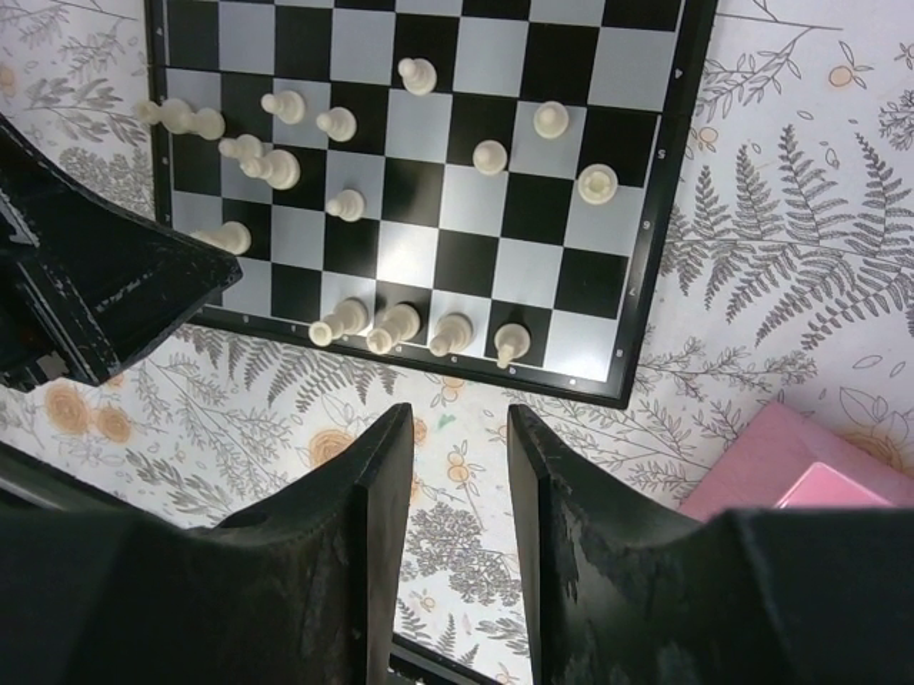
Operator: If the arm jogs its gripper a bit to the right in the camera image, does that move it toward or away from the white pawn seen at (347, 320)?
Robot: Away from.
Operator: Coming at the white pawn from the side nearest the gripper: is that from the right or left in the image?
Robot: Right.
